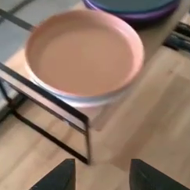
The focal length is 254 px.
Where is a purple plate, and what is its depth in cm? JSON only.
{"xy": [140, 17], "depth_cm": 43.7}
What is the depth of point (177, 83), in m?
0.604
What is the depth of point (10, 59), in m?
0.449
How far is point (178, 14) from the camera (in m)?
0.497
